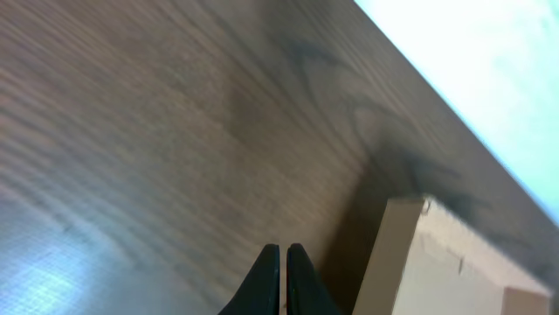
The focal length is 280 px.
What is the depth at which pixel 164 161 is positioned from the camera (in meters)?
0.249

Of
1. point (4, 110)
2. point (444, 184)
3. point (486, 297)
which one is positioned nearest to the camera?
point (4, 110)

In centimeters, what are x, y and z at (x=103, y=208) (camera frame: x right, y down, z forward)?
(-14.6, 4.1, 23.1)

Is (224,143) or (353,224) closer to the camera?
(224,143)

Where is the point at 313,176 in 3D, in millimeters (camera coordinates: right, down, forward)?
(34, 19, 305)

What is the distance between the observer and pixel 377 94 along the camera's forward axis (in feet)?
1.111

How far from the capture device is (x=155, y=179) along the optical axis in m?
0.247

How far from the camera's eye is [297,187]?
11.73 inches

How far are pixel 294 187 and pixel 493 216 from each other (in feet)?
1.095

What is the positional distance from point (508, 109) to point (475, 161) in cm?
8.6

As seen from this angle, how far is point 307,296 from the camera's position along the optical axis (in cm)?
6.1

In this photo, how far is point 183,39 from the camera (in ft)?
0.838

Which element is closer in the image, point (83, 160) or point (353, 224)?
point (83, 160)

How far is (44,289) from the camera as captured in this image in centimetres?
21.6

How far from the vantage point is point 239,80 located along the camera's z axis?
0.275 m

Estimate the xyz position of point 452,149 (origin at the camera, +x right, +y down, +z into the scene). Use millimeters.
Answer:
(236, -12, 388)

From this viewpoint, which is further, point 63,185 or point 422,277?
point 422,277

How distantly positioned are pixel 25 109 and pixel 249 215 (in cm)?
19.8

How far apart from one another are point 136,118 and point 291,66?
0.157m

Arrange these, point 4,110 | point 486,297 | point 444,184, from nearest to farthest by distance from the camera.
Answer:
point 4,110, point 486,297, point 444,184

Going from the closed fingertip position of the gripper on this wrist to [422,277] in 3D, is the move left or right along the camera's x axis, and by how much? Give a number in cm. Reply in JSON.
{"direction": "right", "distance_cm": 12.3}

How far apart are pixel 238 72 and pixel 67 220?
0.191m

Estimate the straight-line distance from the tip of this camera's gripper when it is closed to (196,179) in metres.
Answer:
0.182

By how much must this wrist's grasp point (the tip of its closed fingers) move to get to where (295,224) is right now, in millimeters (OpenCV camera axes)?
(16, 35, 202)

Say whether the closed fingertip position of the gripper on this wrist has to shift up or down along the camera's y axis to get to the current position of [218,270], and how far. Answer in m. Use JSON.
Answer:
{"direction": "down", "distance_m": 0.072}

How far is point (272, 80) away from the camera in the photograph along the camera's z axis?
288 mm

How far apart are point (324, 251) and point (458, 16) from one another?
0.932 feet
